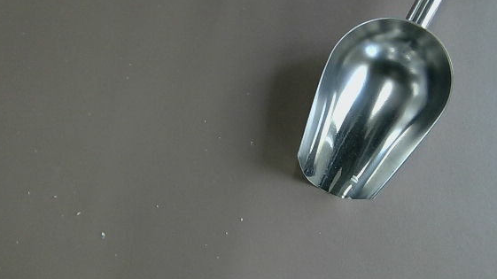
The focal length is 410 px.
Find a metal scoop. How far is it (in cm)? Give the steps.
Position in the image: (386, 81)
Endpoints: (347, 33), (451, 79)
Apparent size = sqrt((451 - 347)^2 + (79 - 33)^2) = 114 px
Actual size ≈ 8.5 cm
Depth = focal length * actual size / apparent size = 410 * 8.5 / 114 = 30.6 cm
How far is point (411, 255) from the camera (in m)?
0.330
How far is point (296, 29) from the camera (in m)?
0.361
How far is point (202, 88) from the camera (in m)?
0.352
